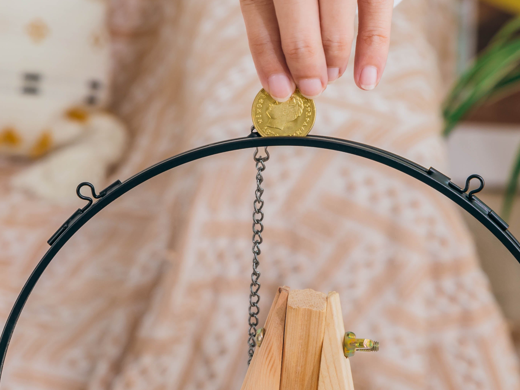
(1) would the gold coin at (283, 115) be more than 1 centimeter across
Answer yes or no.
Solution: Yes.
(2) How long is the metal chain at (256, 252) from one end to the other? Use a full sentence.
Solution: The longest measurement of the metal chain at (256, 252) is around 10 centimeters.
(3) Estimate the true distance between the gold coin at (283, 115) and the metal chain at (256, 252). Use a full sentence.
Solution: Between the gold coin at (283, 115) and the metal chain at (256, 252), the distance is 6 centimeters.
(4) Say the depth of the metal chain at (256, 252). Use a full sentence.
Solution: Measured from the camera, the metal chain at (256, 252) is 46 centimeters away.
